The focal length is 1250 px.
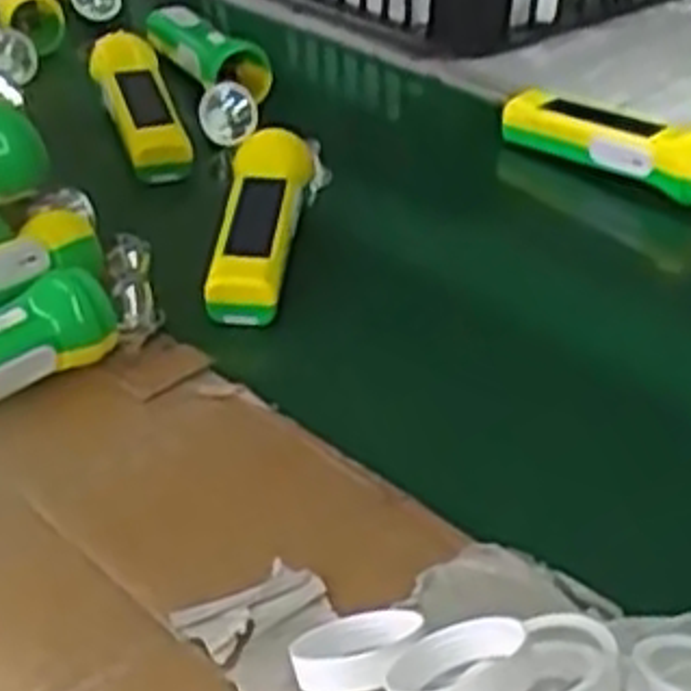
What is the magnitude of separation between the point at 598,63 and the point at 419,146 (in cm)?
16.0

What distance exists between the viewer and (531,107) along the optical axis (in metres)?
0.913

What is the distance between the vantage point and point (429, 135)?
105.8 centimetres

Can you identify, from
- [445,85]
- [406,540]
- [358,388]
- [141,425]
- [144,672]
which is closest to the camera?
[144,672]

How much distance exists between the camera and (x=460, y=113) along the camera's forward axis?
40.26 inches

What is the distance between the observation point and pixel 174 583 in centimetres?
53.2

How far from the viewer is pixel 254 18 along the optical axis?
1.175m

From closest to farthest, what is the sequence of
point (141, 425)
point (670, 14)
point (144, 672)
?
point (144, 672), point (141, 425), point (670, 14)

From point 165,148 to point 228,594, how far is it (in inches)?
16.56

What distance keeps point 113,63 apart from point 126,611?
20.60 inches

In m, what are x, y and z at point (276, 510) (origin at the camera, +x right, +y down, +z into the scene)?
(-0.031, 0.075, 0.564)

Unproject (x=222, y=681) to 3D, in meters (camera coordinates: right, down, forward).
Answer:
(-0.049, 0.133, 0.487)

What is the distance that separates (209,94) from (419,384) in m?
0.256

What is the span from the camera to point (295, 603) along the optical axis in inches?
20.55

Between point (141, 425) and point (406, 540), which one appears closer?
point (406, 540)

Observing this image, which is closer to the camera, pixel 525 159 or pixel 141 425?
pixel 141 425

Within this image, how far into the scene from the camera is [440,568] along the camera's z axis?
1.778 feet

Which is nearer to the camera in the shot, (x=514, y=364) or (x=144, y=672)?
(x=144, y=672)

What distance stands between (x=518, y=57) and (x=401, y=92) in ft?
0.394

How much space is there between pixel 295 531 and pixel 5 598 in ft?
0.422

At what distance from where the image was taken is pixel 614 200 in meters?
0.889

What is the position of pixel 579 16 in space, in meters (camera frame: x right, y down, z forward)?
(0.204, -0.288, 1.129)

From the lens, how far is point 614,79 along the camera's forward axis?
1.039m
